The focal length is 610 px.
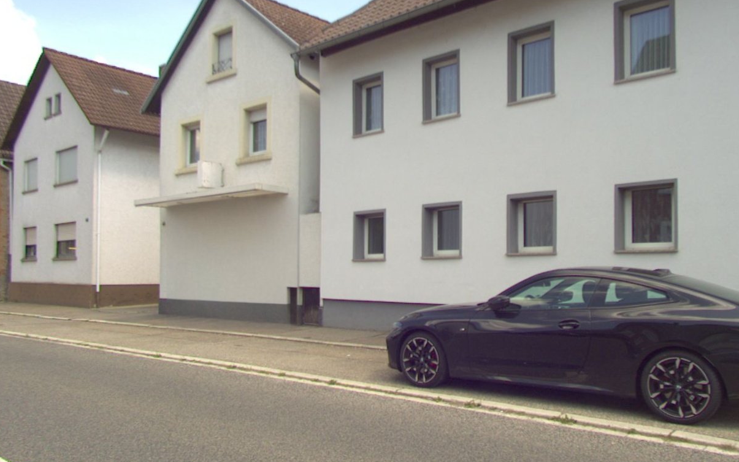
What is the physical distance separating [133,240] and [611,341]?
20104 mm

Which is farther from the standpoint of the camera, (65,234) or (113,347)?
(65,234)

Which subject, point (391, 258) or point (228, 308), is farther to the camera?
point (228, 308)

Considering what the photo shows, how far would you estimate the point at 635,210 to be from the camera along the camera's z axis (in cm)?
962

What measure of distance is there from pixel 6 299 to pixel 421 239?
22612mm

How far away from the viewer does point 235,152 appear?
1612 centimetres

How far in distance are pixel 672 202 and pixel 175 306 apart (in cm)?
1365

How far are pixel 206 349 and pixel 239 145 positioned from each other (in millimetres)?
6309

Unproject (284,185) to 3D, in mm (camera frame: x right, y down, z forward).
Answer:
(-2027, -1044, 14789)

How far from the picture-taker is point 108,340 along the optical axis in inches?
518

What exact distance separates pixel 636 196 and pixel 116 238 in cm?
1823

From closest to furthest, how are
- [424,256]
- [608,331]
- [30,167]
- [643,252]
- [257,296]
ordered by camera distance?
[608,331] → [643,252] → [424,256] → [257,296] → [30,167]

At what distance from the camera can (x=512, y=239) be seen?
10641 millimetres

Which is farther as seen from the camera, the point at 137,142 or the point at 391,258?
the point at 137,142

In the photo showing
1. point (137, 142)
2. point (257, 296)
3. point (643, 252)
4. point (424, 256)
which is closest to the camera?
point (643, 252)

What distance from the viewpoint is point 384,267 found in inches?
491

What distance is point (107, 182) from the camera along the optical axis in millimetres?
22013

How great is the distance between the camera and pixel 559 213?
9.96m

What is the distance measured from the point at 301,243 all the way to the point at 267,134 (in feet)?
9.70

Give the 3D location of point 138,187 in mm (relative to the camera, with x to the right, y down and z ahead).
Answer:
(-8502, -1544, 22862)

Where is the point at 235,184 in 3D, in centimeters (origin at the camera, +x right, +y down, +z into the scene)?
(-344, -117, 1601)

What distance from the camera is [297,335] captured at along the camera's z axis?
1291cm

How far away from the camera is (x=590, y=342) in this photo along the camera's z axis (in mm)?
5774
